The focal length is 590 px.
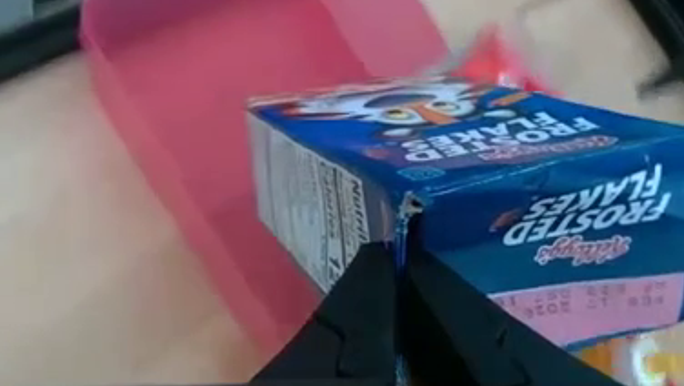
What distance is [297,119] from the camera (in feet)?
0.56

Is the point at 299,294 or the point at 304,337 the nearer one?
the point at 304,337

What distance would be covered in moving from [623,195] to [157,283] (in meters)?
0.24

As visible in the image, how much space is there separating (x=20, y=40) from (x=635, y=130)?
11.20 inches

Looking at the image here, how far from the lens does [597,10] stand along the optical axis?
1.705 ft

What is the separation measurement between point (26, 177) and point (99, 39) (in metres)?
0.08

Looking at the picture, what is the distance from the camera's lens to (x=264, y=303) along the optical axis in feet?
1.04

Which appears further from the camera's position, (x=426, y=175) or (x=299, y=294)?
(x=299, y=294)

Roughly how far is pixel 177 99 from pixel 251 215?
0.08 meters

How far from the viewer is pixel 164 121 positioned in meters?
0.32

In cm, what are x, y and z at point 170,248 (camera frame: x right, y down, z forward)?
(-9.0, 2.9, 30.9)

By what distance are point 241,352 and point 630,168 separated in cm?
24.4

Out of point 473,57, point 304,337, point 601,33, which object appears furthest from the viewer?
point 601,33

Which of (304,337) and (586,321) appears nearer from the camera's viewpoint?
(304,337)

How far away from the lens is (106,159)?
30.5 cm

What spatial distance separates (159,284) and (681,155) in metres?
0.25

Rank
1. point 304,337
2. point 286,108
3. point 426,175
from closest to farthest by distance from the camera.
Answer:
1. point 304,337
2. point 426,175
3. point 286,108

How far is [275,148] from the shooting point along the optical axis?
170 mm

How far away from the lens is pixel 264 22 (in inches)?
14.33

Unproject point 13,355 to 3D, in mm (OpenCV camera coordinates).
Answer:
(-147, 73, 265)

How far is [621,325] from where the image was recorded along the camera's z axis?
0.12 meters

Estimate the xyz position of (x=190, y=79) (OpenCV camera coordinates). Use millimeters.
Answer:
(-87, -65, 332)

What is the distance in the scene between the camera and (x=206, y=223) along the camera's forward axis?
0.32 meters
